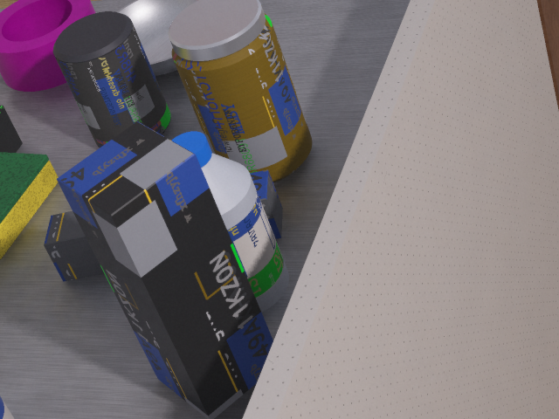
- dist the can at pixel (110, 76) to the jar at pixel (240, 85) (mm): 159
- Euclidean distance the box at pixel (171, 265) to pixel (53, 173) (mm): 374
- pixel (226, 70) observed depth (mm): 1056
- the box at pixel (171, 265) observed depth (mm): 874
